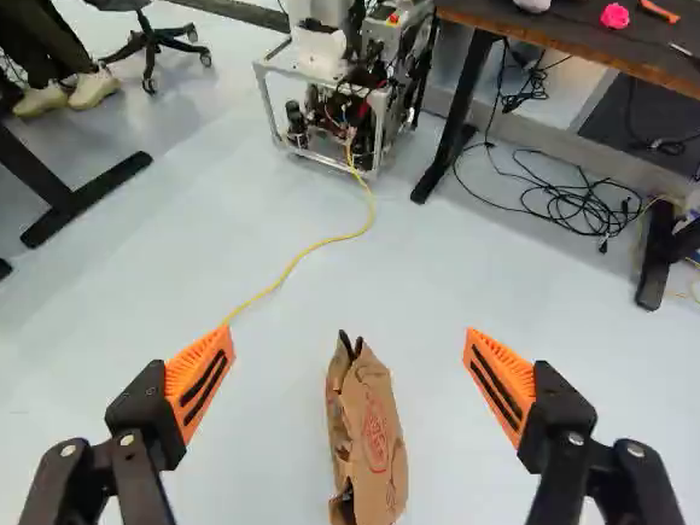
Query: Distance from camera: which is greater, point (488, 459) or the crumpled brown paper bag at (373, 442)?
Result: Farther: point (488, 459)
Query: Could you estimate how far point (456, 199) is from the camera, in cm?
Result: 123 cm, roughly.
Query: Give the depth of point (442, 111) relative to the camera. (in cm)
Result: Point (442, 111) sits about 149 cm away.
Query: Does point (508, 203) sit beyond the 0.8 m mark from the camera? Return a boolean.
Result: True
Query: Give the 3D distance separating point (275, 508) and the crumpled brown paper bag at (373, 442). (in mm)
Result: They're about 341 mm apart.
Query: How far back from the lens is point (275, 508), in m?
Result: Roughly 0.68 m.
